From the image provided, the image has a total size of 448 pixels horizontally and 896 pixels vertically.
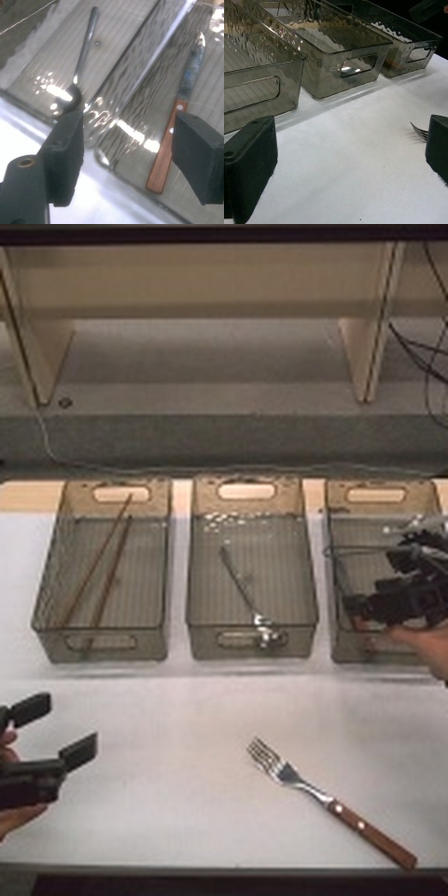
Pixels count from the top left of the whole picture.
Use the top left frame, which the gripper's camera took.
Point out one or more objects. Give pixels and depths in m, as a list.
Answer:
- wooden-handled knife (164, 153): 0.197 m

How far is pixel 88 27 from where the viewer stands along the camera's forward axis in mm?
290

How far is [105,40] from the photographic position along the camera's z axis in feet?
0.913

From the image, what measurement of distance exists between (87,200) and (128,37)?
0.684 ft

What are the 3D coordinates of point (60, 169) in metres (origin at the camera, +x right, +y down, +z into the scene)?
(-0.016, 0.018, 0.065)

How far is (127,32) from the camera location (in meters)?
0.280

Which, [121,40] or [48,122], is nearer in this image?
[48,122]

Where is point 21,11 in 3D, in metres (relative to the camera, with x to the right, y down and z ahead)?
(-0.145, -0.162, 0.323)

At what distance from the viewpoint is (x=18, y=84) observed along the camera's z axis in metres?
0.268

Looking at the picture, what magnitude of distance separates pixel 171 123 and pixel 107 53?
0.414ft

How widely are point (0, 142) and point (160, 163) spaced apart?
0.186m

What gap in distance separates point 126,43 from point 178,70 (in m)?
0.079

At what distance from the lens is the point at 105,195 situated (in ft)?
0.659

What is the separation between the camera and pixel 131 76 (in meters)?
0.216

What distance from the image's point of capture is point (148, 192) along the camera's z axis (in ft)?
0.638

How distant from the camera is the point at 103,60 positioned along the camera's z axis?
0.872ft

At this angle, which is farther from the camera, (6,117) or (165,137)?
(6,117)

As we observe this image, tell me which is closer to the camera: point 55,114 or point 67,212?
point 67,212
